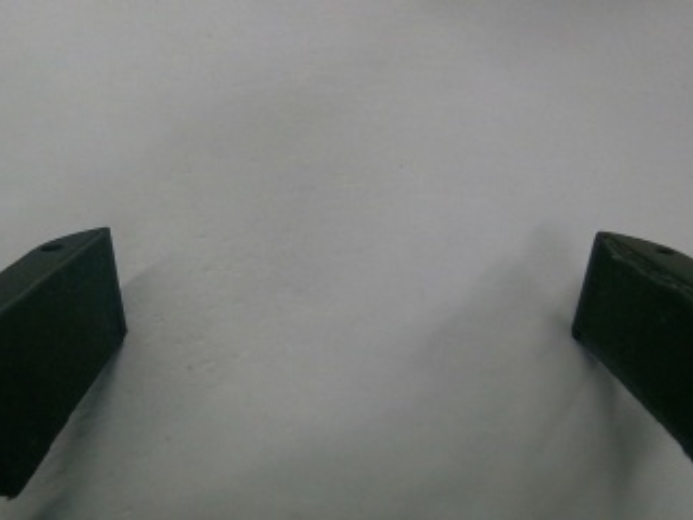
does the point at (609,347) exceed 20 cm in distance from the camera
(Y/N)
N
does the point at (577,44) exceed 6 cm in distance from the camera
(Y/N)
Y
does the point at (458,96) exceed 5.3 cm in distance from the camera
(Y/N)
Y
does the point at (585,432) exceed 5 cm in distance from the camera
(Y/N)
Y
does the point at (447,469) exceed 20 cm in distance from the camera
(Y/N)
N
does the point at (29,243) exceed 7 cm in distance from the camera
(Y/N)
Y
